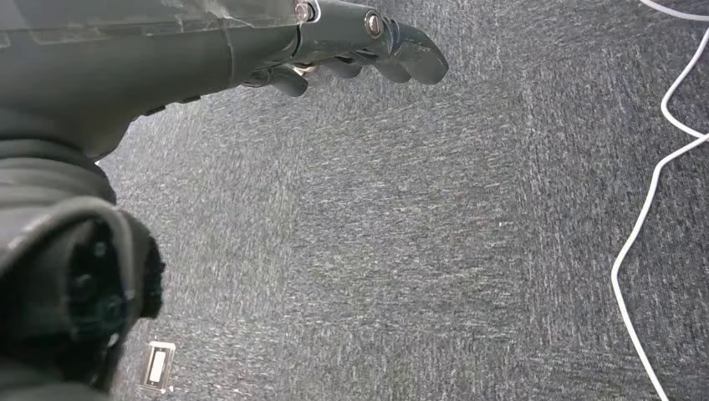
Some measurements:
Prompt: How far is point 218,315 from me, looking through this camera?
Response: Its depth is about 861 millimeters.

Prompt: Where along the depth axis is point 470,27, counting from the camera?
Response: It's about 762 millimeters away.

Prompt: Find out if point 451,367 is farther than 860 millimeters from the camera
Yes or no?
Response: no

Prompt: camera to point 166,121 distance pls
Response: 1287 millimeters.

Prompt: Is distance camera to point 570,356 smaller than 1000 millimeters? Yes or no?
Response: yes

Prompt: How far into the scene is point 674,276, counting from the camera?
Response: It's 460 millimeters away.

Prompt: At what distance from the camera does point 367,180 appear?
Response: Estimated at 766 millimeters.

